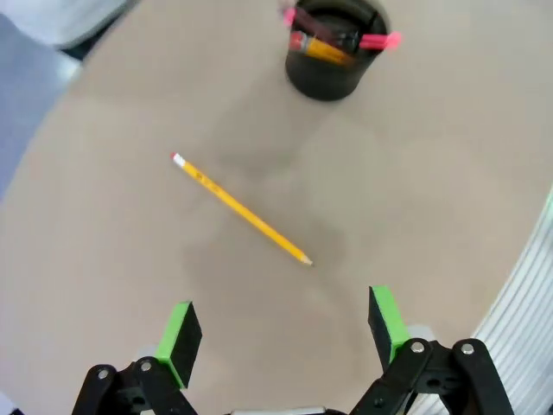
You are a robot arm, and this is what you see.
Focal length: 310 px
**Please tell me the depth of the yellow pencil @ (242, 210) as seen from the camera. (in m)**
0.314

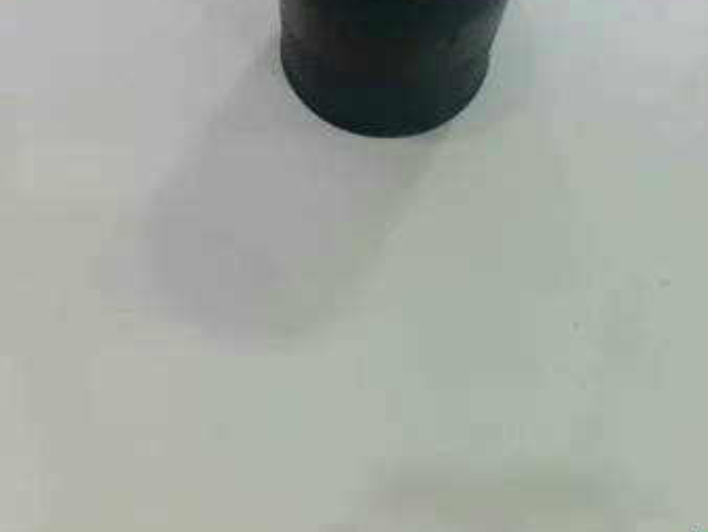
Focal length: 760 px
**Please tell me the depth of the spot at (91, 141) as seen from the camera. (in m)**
0.288

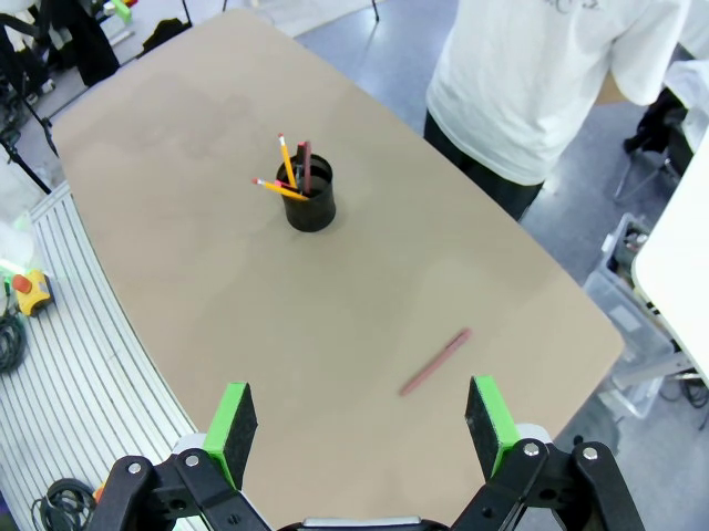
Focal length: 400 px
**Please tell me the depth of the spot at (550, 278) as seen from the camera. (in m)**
0.608

